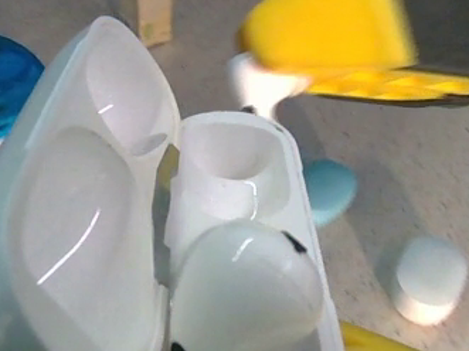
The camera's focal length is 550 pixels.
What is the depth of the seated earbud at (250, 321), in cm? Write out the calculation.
True span ≈ 1.5 cm
Edges: (172, 293), (301, 340)
Span in pixels = √((301 - 172)² + (340 - 293)²) = 137 px
Depth = focal length × true span / span in pixels = 550 × 1.5 / 137 = 6.0 cm
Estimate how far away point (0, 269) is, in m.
0.045
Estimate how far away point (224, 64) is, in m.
0.551
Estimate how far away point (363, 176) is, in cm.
44.5
